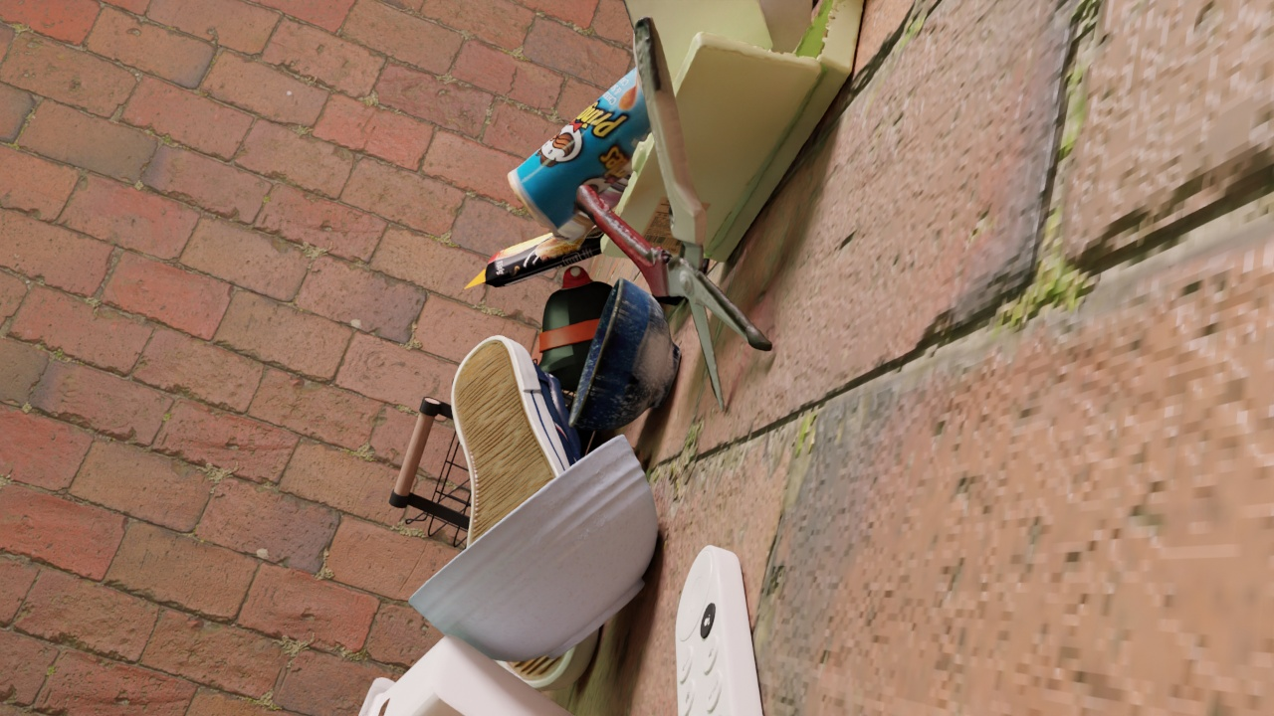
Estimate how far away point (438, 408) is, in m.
0.88
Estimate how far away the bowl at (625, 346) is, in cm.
66.0
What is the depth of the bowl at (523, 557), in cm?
51.1
